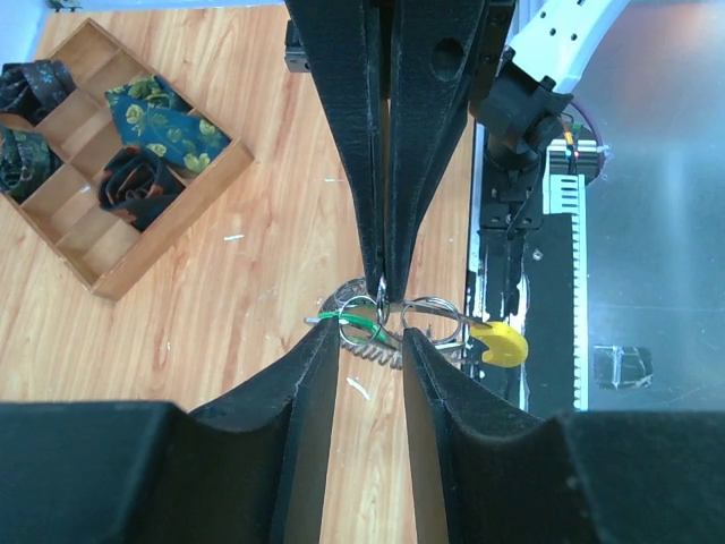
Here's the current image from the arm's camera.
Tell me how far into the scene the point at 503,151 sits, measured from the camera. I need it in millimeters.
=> 497 millimeters.
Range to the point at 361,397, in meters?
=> 0.494 meters.
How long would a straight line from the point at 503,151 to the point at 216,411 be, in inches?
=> 19.2 inches.
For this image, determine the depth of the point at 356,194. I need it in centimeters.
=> 13.4 centimeters.
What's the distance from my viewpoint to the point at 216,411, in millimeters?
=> 72 millimeters.
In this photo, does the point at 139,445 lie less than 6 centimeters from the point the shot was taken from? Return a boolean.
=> True
